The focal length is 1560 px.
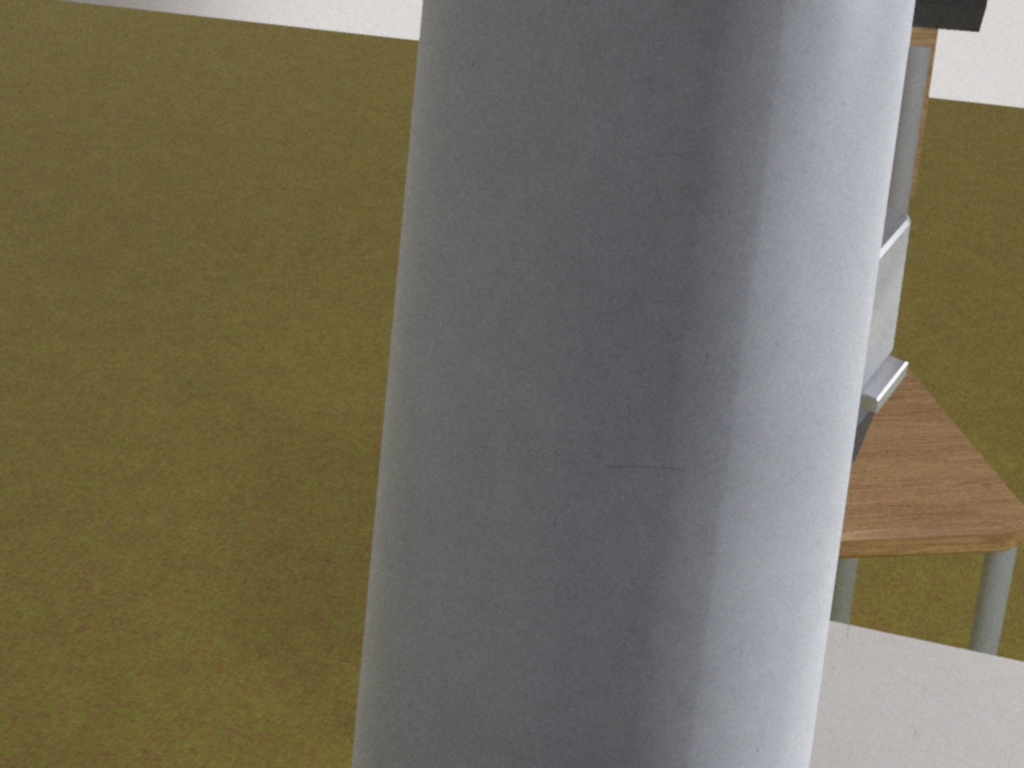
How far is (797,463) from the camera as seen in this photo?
0.253 meters

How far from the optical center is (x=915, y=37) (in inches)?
65.42

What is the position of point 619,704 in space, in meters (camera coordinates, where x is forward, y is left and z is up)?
(0.249, -0.017, -0.051)

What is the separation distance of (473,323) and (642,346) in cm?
2.9

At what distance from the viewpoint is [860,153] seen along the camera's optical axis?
0.818 ft

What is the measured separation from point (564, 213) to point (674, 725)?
8.4 cm

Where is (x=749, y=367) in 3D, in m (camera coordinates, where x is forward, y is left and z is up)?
(0.244, -0.037, 0.003)

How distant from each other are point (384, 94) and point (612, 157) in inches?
174.85

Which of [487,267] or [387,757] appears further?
[387,757]

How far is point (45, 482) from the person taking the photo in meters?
2.425

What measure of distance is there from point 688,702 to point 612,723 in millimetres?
13

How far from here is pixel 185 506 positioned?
93.32 inches

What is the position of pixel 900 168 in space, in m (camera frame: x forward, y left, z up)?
(1.711, -0.425, 0.236)

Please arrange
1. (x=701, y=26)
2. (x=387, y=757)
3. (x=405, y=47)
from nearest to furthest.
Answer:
(x=701, y=26) < (x=387, y=757) < (x=405, y=47)

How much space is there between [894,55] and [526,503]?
9.5 cm

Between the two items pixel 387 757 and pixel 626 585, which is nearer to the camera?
pixel 626 585

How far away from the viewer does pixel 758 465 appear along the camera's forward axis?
24.9 cm

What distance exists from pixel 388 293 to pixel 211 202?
705 millimetres

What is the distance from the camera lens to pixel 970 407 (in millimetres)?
2764

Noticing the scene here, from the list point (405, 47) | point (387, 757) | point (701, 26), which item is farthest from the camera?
point (405, 47)

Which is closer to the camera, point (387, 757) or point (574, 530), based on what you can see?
point (574, 530)

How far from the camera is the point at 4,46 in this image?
196.42 inches

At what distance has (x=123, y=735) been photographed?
1.871 m
